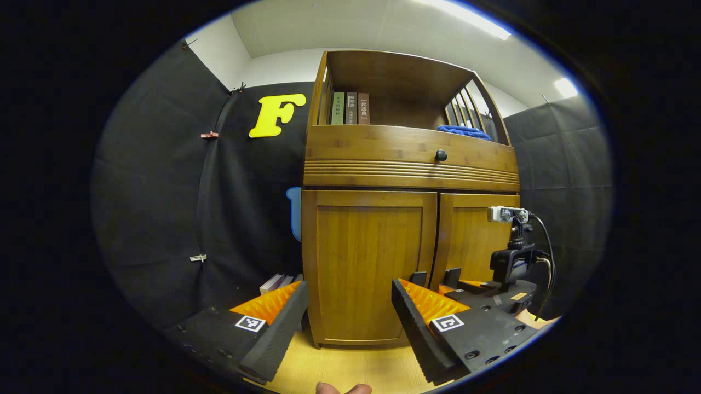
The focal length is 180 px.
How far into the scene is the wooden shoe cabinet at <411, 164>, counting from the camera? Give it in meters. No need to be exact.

It's 0.32 m away.

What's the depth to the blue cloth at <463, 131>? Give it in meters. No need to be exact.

0.35 m.

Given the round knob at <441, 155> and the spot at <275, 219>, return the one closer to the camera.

That would be the round knob at <441, 155>.

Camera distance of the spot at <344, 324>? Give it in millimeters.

About 337 mm.

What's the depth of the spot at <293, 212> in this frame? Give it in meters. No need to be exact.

It's 0.69 m away.

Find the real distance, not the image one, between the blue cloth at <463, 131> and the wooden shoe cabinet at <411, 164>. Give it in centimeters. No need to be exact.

I get 22 cm.

